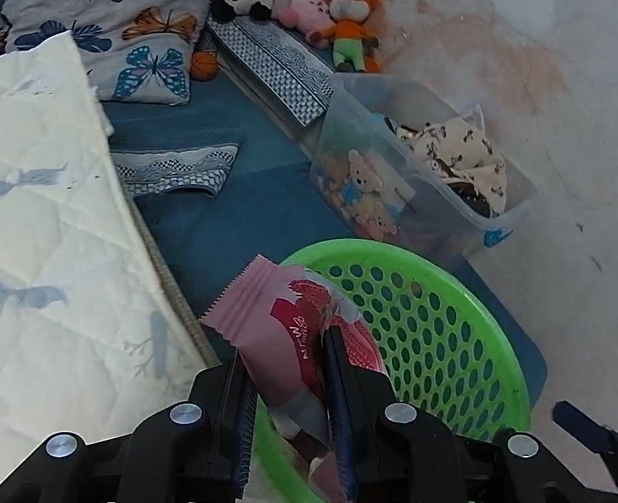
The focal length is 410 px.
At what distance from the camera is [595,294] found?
0.74 meters

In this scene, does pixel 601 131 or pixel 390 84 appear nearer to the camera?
pixel 601 131

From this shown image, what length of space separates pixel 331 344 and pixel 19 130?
37.7cm

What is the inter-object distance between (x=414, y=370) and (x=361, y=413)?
1.308 feet

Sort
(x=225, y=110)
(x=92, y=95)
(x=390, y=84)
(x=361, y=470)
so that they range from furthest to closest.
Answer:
(x=225, y=110)
(x=390, y=84)
(x=92, y=95)
(x=361, y=470)

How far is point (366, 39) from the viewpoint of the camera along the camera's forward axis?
97.6cm

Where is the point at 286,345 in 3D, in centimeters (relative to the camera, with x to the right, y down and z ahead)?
(-0.6, 2.4, 10.1)

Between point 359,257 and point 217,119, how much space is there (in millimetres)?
749

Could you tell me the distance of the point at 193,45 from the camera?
1.04 meters

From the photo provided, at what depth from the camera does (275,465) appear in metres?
0.22

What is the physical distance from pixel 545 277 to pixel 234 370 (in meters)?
0.93

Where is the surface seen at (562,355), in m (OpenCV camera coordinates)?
(0.614, 0.255, 0.826)

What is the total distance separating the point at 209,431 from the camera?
0.07 m

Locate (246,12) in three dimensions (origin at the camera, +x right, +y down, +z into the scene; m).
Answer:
(-0.176, -0.694, 1.031)

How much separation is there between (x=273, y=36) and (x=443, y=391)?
0.98 meters

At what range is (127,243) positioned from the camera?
289mm

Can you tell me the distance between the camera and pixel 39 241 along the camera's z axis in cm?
25.8

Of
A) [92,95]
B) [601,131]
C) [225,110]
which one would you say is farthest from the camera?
[225,110]

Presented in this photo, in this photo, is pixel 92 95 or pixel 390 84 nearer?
pixel 92 95

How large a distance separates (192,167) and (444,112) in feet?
1.97

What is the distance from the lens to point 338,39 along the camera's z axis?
3.209 ft

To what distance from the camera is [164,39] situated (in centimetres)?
94.5

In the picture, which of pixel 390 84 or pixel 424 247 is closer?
pixel 424 247
